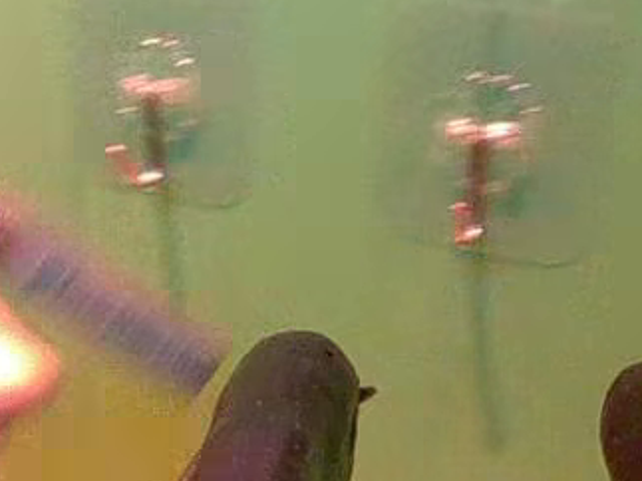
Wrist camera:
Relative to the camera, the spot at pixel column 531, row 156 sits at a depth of 0.176 m.
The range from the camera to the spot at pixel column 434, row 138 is 0.187 m.
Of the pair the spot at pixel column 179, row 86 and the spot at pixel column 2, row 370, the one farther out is the spot at pixel column 179, row 86.
